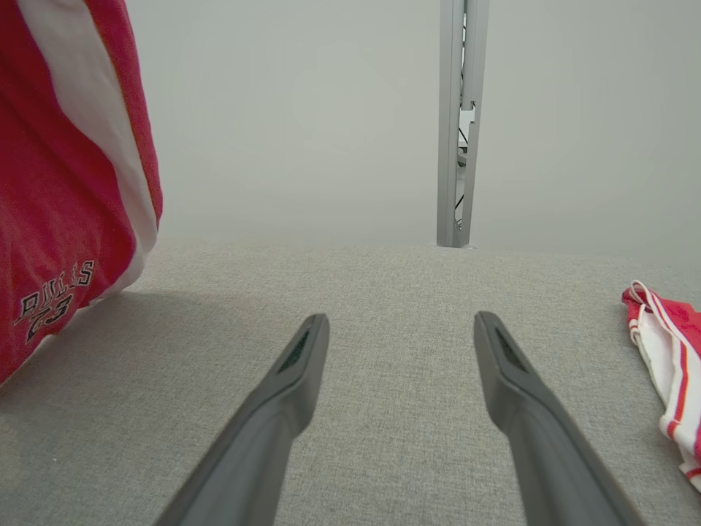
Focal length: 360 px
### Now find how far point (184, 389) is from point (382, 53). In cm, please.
59.7 cm

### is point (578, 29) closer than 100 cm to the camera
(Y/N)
Y

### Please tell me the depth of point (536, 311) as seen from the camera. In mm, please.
283 mm

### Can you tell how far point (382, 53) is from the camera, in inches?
24.6 in

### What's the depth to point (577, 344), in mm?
240 mm

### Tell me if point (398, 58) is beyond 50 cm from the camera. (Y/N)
Y

